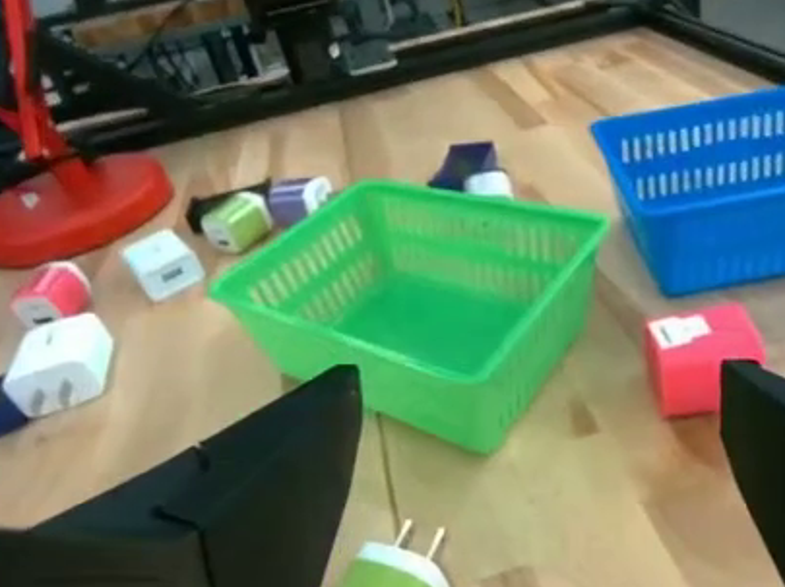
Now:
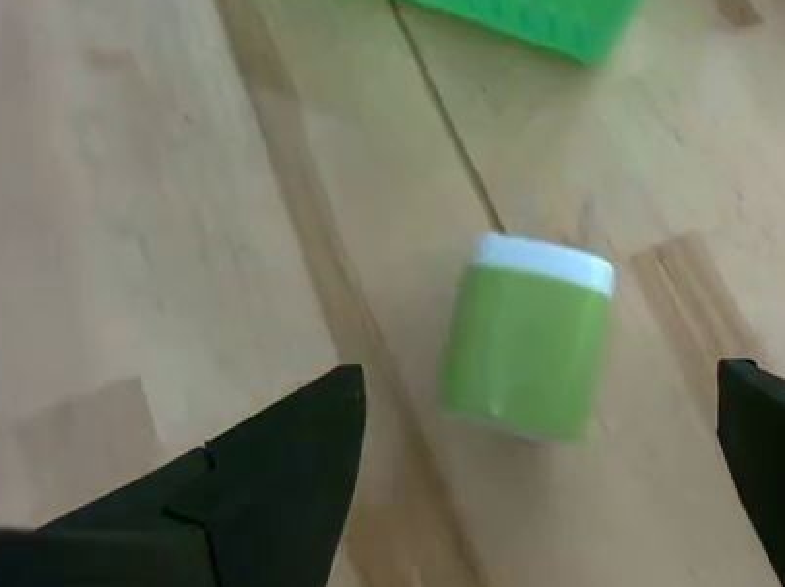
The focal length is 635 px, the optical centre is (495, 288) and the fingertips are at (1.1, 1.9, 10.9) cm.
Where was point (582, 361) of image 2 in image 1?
out of view
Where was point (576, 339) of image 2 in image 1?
out of view
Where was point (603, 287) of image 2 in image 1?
[429, 580]
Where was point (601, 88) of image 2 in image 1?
[489, 470]
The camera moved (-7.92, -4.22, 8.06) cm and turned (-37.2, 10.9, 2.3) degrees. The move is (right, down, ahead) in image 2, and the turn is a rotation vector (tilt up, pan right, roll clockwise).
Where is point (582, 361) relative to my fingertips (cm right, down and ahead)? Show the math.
Same point in image 1: out of view, so can't triangulate
Depth by eye ≈ 11.8 cm
Right of the camera = (x - centre x) × depth / focal length = (582 - 495) × 11.8 / 635 = 1.6 cm
Down from the camera = (y - centre y) × depth / focal length = (361 - 288) × 11.8 / 635 = 1.4 cm
From the fingertips = (right, down, depth) - fingertips = (1.6, 1.4, 11.8) - (1.1, 1.9, 10.9) = (0.5, -0.5, 0.9) cm
Between the fingers? maybe
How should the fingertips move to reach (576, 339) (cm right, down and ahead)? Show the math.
Same point in image 1: out of view, so can't triangulate
Depth by eye ≈ 11.7 cm
Right of the camera = (x - centre x) × depth / focal length = (576 - 495) × 11.7 / 635 = 1.5 cm
Down from the camera = (y - centre y) × depth / focal length = (339 - 288) × 11.7 / 635 = 0.9 cm
From the fingertips = (right, down, depth) - fingertips = (1.5, 0.9, 11.7) - (1.1, 1.9, 10.9) = (0.4, -1.0, 0.8) cm
Between the fingers? maybe
